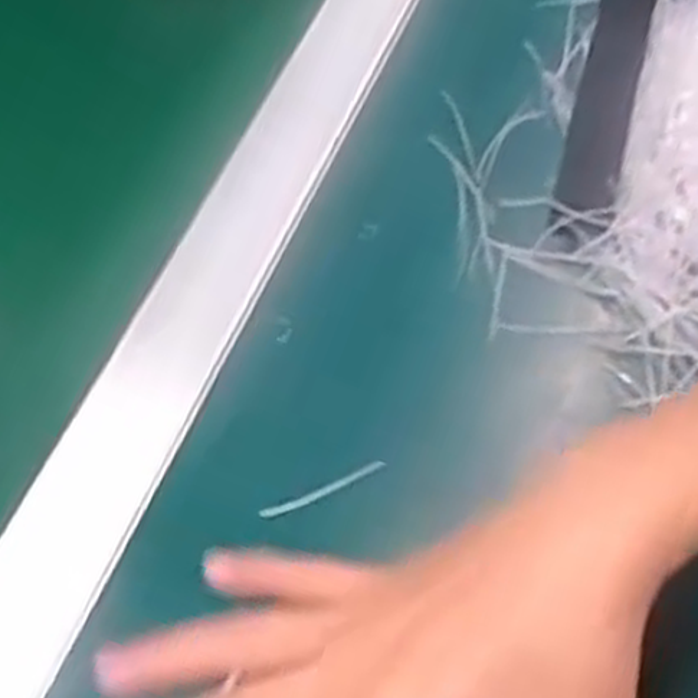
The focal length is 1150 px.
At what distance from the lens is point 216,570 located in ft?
1.166

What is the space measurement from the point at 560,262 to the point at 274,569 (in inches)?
6.80

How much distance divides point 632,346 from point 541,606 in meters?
0.161

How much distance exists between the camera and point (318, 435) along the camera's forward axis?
1.760 feet

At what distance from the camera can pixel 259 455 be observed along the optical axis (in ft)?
1.766

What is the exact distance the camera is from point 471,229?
1.521ft

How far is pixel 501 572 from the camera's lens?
0.286 metres

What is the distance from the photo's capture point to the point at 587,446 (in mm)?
309

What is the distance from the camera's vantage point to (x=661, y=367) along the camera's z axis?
16.23 inches

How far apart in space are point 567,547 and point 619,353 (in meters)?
0.148

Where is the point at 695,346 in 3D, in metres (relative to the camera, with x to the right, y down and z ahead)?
(0.128, -0.001, 0.411)

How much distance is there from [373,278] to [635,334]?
132mm

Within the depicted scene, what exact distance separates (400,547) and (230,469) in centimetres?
8.8

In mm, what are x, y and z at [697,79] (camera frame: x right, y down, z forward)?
(149, -115, 472)

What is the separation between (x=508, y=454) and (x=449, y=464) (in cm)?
2.8

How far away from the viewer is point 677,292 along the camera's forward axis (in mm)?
424

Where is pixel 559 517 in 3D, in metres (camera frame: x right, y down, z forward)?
(0.054, 0.043, 0.291)

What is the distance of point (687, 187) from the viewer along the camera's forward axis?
1.460 ft
